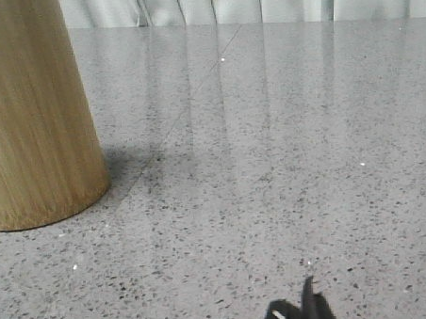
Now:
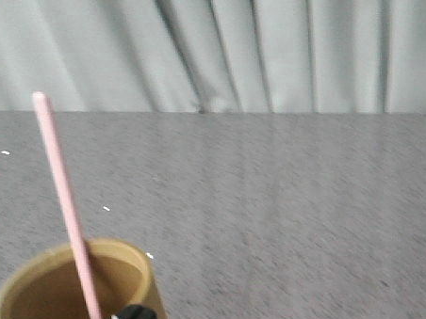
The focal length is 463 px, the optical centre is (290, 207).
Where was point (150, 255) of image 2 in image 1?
hidden
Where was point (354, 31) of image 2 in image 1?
out of view
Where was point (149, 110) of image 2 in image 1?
[88, 27]
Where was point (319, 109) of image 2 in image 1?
[264, 19]
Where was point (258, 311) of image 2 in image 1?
[189, 127]
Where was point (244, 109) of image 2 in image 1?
[188, 23]
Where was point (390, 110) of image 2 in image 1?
[336, 18]
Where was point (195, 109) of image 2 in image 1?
[135, 24]
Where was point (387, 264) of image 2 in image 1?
[328, 96]
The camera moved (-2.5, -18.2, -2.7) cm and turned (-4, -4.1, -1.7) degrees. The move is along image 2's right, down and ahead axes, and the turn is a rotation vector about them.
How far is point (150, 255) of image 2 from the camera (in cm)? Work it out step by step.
Same point in image 1: hidden, so can't triangulate
Depth by eye ≈ 46.7 cm
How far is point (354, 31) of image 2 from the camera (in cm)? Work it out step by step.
Same point in image 1: out of view, so can't triangulate
Depth by eye ≈ 65.2 cm
